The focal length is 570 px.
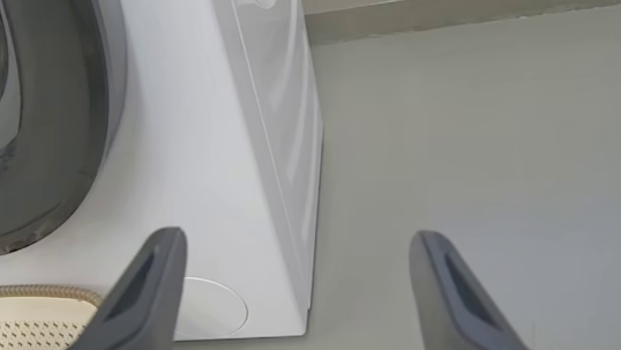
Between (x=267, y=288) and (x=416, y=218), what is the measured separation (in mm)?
268

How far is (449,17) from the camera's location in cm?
115.8

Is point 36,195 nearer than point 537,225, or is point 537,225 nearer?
point 36,195

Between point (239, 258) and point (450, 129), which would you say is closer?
point (239, 258)

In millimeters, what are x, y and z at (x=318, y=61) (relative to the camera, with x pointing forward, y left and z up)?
(1148, -17, 227)

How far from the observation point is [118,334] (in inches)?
3.22

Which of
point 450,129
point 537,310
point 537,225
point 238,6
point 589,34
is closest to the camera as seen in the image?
point 238,6

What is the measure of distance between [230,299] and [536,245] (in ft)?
1.20

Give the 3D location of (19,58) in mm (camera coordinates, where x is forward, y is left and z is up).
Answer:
(394, 207, 83)

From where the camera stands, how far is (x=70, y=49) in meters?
0.38

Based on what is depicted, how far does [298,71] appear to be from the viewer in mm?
692

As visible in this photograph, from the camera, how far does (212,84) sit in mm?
422

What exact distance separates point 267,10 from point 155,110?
0.550ft

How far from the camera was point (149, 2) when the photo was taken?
1.254 ft

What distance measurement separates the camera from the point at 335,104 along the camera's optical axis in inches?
39.91

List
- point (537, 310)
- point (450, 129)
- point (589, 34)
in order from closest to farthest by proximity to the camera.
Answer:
point (537, 310), point (450, 129), point (589, 34)

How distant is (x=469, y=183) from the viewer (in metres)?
0.80

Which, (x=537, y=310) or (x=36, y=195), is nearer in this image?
(x=36, y=195)

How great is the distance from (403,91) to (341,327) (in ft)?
1.63

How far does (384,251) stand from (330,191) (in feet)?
0.45

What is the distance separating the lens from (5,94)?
42.0 centimetres

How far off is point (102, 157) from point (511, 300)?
1.492 feet

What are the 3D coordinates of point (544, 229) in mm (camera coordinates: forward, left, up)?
(710, -283, -65)
